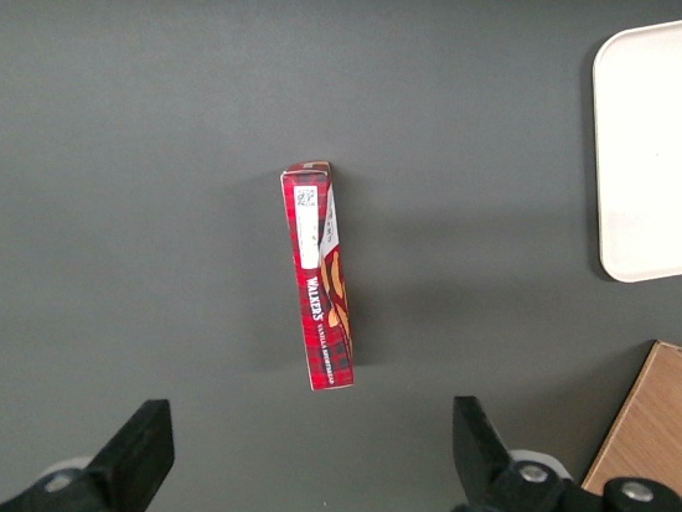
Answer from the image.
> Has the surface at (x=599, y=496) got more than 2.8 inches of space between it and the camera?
yes
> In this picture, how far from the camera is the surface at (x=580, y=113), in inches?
~19 inches
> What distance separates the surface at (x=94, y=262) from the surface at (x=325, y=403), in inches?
~12 inches
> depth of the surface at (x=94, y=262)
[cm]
~54 centimeters
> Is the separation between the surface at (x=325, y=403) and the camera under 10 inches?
no
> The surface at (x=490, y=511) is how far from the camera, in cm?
~9 centimeters
